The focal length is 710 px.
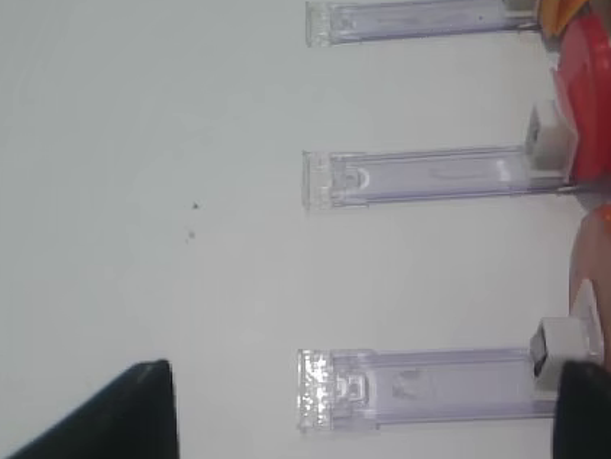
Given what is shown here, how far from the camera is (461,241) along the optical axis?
37.0cm

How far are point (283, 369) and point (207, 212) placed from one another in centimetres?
10.9

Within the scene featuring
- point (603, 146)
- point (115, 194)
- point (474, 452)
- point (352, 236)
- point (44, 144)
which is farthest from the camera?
point (44, 144)

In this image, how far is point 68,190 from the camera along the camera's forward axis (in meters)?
0.43

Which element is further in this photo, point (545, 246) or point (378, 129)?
point (378, 129)

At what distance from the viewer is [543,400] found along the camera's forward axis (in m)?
0.31

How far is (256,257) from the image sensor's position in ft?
1.25

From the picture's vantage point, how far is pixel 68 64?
0.50m

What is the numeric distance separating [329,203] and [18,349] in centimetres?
17.5

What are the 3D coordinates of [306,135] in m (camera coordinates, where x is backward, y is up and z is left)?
(-0.429, 0.057, -0.001)

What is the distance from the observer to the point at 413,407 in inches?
12.70

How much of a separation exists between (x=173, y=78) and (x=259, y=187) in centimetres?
11.5

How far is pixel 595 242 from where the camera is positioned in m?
0.27

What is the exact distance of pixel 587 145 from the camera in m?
0.34

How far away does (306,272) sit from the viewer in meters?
0.37

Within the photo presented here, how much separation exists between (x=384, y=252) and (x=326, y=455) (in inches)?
4.31

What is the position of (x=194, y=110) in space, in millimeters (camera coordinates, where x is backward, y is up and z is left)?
(-454, 75, 70)

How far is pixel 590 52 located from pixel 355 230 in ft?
0.49

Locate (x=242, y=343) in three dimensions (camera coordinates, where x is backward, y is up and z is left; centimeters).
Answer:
(-35.4, -5.6, 3.1)

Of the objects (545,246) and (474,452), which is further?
(545,246)

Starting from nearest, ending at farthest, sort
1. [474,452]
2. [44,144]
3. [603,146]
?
[474,452]
[603,146]
[44,144]

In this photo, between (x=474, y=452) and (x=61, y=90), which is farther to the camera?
(x=61, y=90)

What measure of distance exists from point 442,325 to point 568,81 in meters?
0.14
